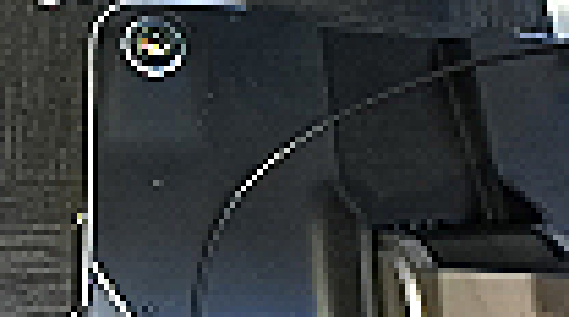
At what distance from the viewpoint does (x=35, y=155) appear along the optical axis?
2.133ft

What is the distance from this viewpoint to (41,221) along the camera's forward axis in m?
0.64

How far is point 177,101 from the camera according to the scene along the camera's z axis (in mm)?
444

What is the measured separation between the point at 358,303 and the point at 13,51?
0.56 metres

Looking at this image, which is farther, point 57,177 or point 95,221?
point 57,177

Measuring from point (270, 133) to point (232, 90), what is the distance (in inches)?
2.16

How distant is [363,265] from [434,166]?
18.8 centimetres

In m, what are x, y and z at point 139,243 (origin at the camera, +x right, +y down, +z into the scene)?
(-0.118, 0.069, 0.398)

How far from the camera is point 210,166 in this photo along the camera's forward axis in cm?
43.6

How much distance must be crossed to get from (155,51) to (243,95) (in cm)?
8.8

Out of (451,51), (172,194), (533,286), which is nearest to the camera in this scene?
(533,286)

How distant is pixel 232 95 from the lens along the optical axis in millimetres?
464

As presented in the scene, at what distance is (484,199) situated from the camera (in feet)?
1.79

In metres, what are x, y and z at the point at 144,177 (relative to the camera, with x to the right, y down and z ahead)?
(-0.118, 0.016, 0.415)

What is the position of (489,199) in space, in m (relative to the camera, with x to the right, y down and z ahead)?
(0.228, 0.046, 0.543)

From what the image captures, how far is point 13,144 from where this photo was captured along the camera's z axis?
643mm

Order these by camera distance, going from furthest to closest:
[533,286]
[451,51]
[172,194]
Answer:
[451,51] > [172,194] > [533,286]

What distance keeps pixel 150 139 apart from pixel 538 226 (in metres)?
0.36

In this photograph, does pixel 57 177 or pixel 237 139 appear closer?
pixel 237 139

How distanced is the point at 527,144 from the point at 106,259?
1.544 feet

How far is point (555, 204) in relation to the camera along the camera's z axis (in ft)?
1.82

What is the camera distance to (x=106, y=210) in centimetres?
39.8
